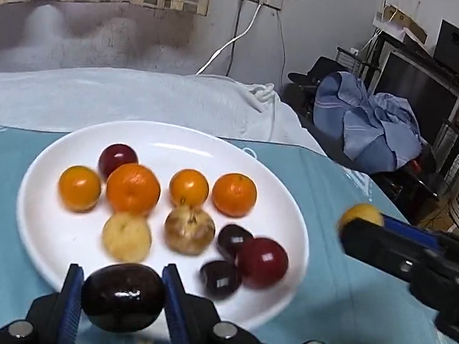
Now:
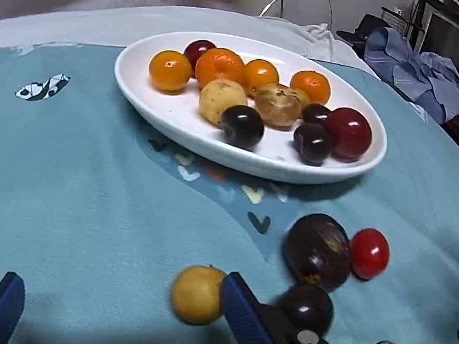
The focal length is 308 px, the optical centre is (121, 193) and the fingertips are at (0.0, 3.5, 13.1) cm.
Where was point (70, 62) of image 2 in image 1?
out of view
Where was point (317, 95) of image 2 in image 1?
[239, 206]
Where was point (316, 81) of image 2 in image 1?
[241, 188]
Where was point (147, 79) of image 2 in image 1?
[56, 196]
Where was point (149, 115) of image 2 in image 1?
[40, 268]
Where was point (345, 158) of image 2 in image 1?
[256, 288]
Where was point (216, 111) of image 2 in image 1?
[115, 252]
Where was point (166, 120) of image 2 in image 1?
[58, 271]
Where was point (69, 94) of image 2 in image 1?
out of view
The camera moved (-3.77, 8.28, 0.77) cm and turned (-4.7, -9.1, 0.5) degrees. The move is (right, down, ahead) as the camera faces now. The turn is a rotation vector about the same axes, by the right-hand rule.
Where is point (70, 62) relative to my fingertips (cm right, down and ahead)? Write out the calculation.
Match in image 1: out of view, so can't triangulate
Depth ≈ 31.4 cm
Right of the camera ≈ -5.6 cm
Down from the camera ≈ -14.5 cm
Offset = (right, down, depth) − fingertips = (-5.6, -14.5, 31.4) − (0.0, 3.5, 13.1) = (-5.6, -18.0, 18.3) cm
If I closed now, would that point be between the fingertips? no
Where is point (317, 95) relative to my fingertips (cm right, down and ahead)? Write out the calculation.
Match in image 1: (239, 206)
Lens distortion: too large to triangulate
Depth ≈ 24.3 cm
Right of the camera ≈ 19.0 cm
Down from the camera ≈ -9.5 cm
Offset = (right, down, depth) − fingertips = (19.0, -9.5, 24.3) − (0.0, 3.5, 13.1) = (19.0, -13.0, 11.2) cm
If I closed now, would that point be between the fingertips? no
